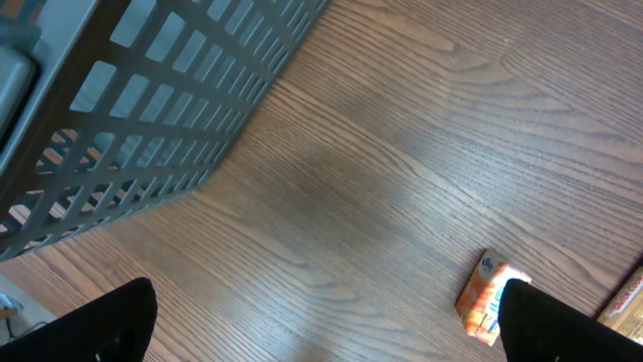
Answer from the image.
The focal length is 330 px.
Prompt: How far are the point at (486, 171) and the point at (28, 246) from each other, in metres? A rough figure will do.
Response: 0.38 metres

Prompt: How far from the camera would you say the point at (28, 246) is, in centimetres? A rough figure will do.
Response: 19 centimetres

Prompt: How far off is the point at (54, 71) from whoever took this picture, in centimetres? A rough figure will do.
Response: 12 centimetres

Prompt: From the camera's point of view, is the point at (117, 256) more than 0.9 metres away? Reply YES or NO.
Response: NO

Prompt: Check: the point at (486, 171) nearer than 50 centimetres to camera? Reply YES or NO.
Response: YES

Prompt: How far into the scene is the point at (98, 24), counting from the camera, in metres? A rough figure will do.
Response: 0.13 metres

